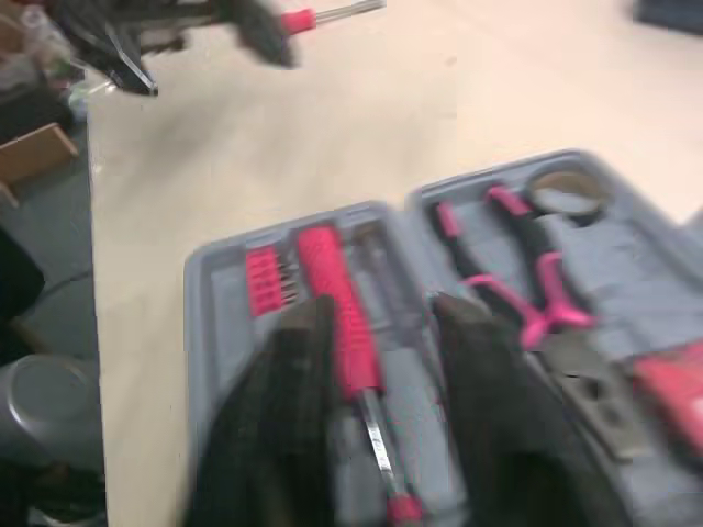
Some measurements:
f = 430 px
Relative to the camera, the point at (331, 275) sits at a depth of 22 cm.
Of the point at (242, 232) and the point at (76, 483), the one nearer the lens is the point at (242, 232).
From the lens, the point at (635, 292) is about 21 cm away.
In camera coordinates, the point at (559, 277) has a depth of 21 cm.
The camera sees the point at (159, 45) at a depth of 25 cm.
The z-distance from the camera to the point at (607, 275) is 22 cm.
